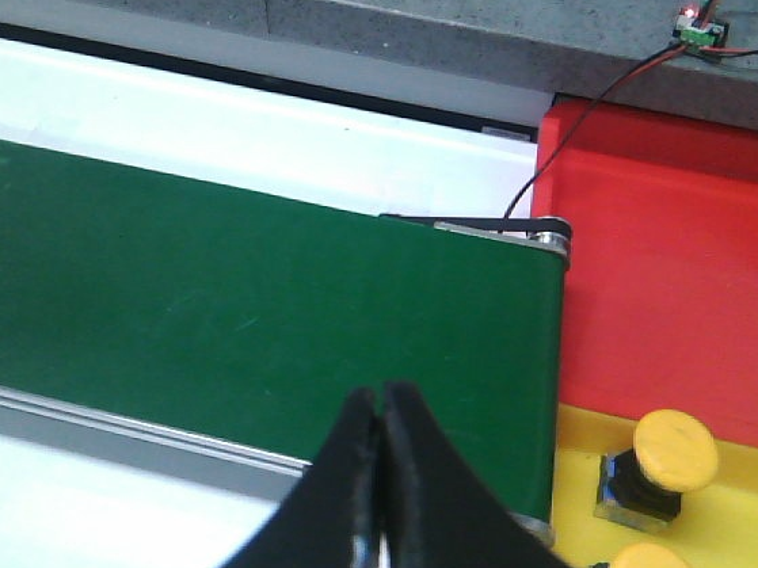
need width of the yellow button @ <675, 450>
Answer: Around 1.5 in.
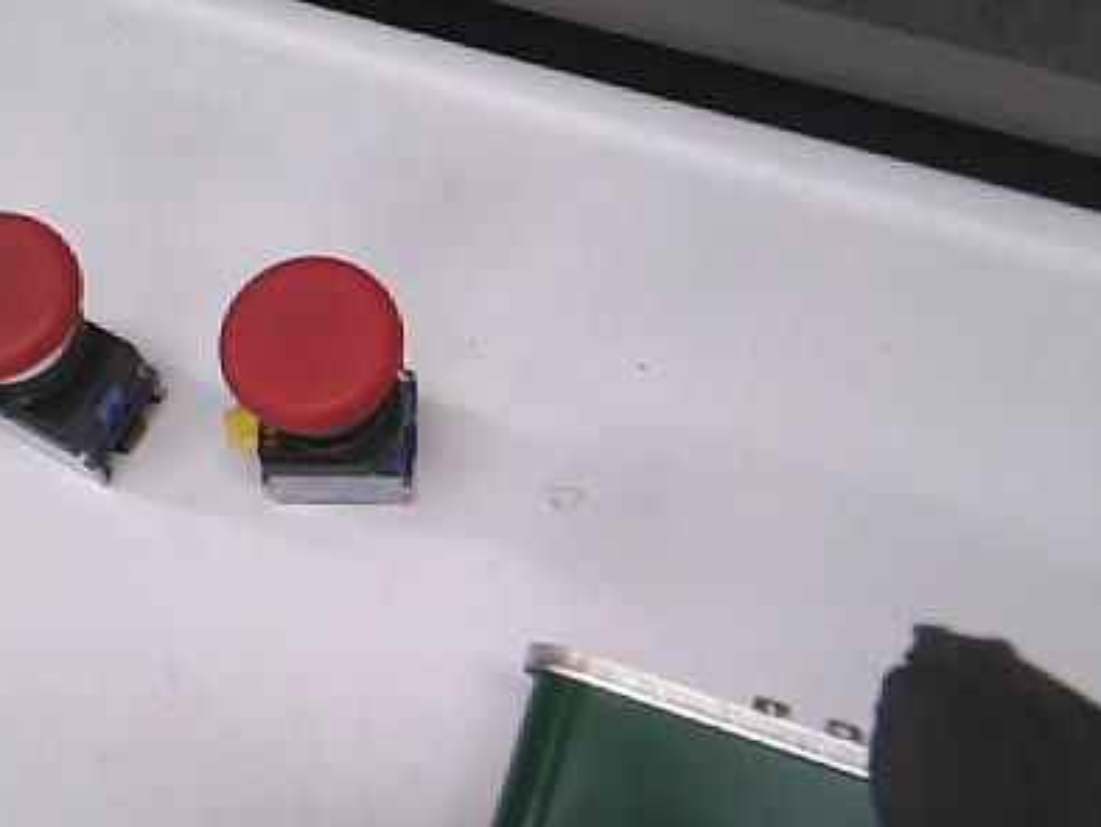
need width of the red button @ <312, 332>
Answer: Around 1.5 in.
